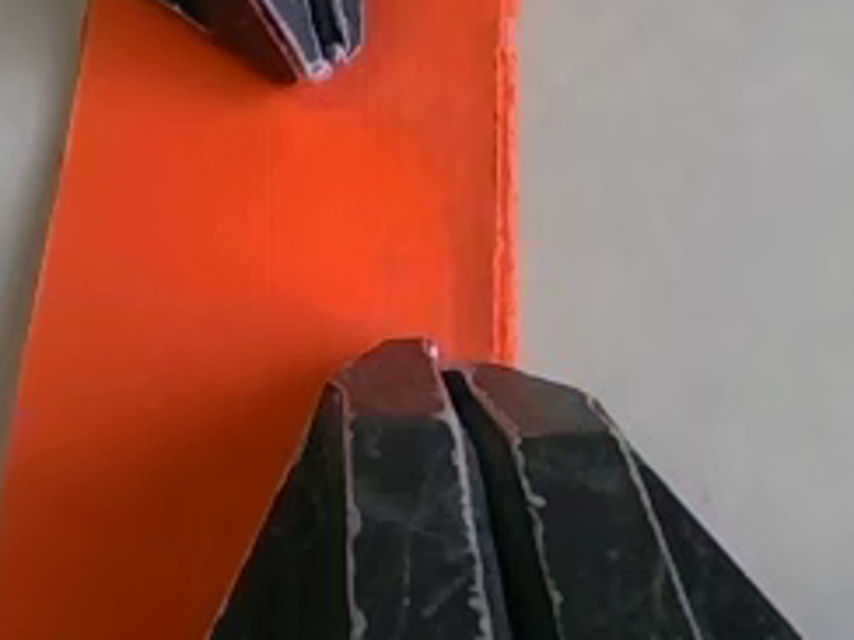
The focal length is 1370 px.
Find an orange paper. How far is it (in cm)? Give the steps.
Pixel: (250, 225)
Edges: (65, 173), (512, 258)
Size in pixels = √((512 - 65)² + (258 - 173)²) = 455 px
True size ≈ 3.7 cm
Distance from the camera = focal length · true size / size in pixels = 1370 · 3.7 / 455 = 11.1 cm
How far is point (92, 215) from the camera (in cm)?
11.0
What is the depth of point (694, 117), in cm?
11.6
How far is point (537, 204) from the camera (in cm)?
11.2
